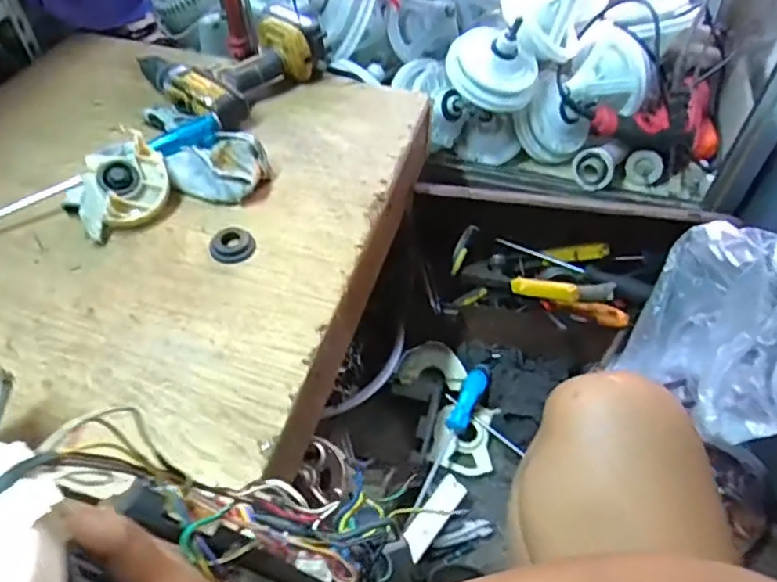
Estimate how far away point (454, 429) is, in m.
0.839
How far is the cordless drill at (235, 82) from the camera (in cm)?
84.2
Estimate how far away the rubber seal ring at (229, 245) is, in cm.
67.3
